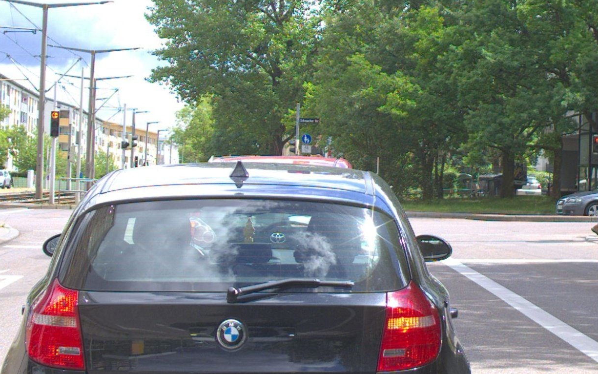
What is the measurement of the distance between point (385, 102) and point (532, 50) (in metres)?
11.5

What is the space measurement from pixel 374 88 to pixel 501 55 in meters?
12.4

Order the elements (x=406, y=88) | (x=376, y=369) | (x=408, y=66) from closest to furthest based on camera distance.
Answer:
(x=376, y=369) → (x=406, y=88) → (x=408, y=66)

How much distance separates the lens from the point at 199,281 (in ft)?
20.1

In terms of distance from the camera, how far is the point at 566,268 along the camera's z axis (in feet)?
73.1

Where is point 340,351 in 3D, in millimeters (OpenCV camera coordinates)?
(135, 538, 5514)

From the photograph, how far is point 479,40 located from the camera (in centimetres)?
6474

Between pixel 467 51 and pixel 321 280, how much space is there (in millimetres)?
59337

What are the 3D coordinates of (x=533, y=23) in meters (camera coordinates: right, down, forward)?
(8.38, -5.79, 59.62)

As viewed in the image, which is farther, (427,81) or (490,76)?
(427,81)

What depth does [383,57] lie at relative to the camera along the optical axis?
7197 centimetres

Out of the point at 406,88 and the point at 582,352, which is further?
the point at 406,88

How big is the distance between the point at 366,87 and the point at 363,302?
65.7m

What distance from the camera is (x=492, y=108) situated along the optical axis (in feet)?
236

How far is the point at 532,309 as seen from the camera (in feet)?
53.3

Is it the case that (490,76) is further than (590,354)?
Yes

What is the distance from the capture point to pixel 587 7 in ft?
187

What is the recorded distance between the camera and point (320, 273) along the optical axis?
6118 mm

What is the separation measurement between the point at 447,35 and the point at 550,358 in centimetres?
5397

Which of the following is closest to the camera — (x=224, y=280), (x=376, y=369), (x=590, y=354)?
(x=376, y=369)

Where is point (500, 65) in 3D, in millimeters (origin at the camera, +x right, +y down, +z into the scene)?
(6905, -4124, 57117)

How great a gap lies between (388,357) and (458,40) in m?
60.7

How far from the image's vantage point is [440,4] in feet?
243
